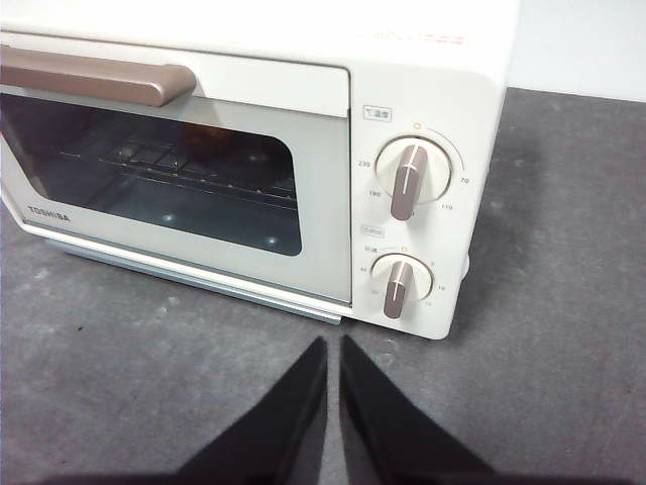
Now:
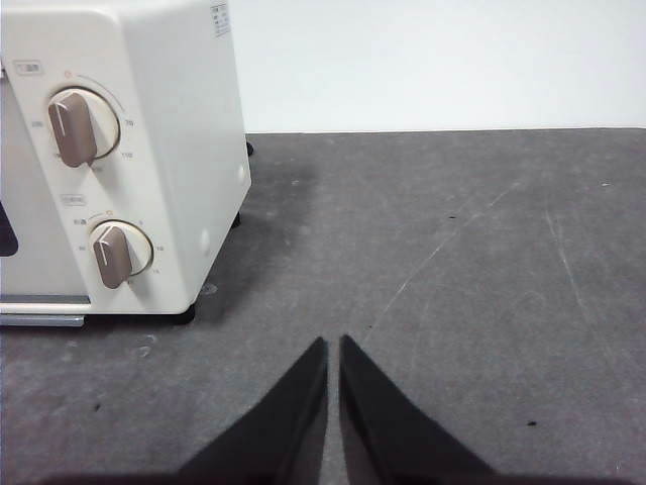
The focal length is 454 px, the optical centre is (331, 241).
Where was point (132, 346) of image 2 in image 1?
[376, 349]
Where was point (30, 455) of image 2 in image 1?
hidden
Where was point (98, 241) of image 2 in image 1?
[394, 281]
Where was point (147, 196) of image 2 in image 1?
[451, 244]
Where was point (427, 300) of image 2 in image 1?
out of view
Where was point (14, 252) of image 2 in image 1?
[296, 254]
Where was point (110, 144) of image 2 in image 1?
[434, 195]
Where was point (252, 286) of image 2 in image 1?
[487, 302]
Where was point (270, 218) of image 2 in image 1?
[495, 212]
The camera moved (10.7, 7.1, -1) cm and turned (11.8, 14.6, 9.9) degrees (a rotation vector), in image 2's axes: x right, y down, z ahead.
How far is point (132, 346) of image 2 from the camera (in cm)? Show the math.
Same point in image 1: (376, 349)
Lens distortion: small
Corrected for the turn = (376, 349) rotated by (-11.8, -14.6, -9.9) degrees = (287, 455)
Shift in x = 287 - 132 = 155 px
Pixels from centre = 287 - 331 = -44 px
Depth = (focal length × move right - pixels from centre × move ahead) / shift = (454 × 10.7 - (-44) × (-1)) / 155 = (4857.8 - 44) / 155 = 4813.8 / 155 = 31.1 cm
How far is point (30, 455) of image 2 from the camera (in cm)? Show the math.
Same point in image 1: hidden, so can't triangulate
Depth by eye ≈ 24.1 cm
